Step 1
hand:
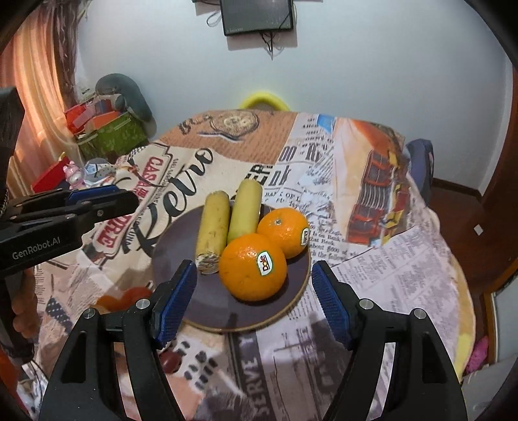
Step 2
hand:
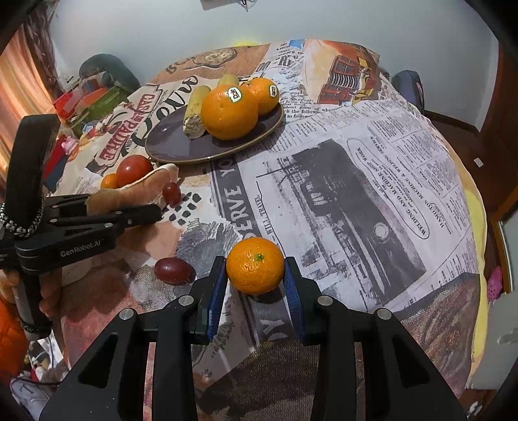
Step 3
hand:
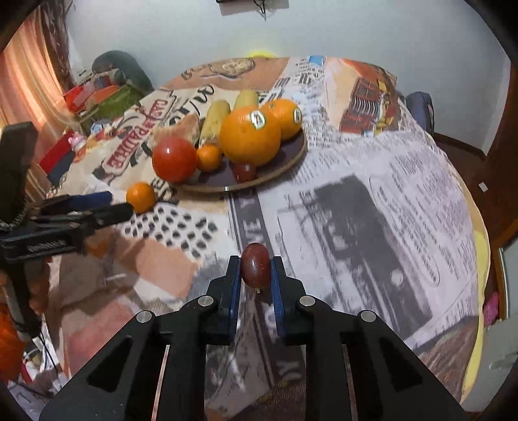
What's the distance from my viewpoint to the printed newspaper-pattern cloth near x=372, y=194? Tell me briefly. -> Estimated at 18.1 cm.
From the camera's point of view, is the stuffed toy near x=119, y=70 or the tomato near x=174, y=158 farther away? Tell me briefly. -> The stuffed toy is the farther one.
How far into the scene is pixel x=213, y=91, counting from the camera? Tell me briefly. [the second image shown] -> Around 19.6 cm.
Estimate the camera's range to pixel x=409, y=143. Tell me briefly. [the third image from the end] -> Estimated at 96.3 cm.
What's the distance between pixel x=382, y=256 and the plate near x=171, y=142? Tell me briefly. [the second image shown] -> They're about 27.9 cm apart.
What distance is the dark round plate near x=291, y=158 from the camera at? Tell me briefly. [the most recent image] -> Roughly 20.9 cm.
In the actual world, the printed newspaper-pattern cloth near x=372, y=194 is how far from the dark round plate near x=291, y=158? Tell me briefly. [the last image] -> Looks like 9.5 cm.
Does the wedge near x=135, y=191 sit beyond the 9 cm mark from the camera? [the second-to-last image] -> Yes
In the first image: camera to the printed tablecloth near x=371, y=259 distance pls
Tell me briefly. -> Maybe 22.3 cm.
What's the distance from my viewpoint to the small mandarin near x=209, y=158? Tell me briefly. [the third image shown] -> It's 21.2 cm away.
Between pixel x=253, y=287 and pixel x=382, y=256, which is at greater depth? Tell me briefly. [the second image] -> I'd go with pixel x=382, y=256.
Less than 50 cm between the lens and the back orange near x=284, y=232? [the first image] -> Yes
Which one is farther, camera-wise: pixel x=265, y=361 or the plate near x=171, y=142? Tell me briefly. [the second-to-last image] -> I think the plate near x=171, y=142.
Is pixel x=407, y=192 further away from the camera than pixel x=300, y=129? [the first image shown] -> No
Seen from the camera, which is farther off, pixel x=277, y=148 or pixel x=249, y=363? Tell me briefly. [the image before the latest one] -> It's pixel x=277, y=148.
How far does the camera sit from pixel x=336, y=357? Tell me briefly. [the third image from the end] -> 14.9 cm from the camera.
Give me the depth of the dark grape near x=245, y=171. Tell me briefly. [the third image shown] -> About 19.5 cm from the camera.
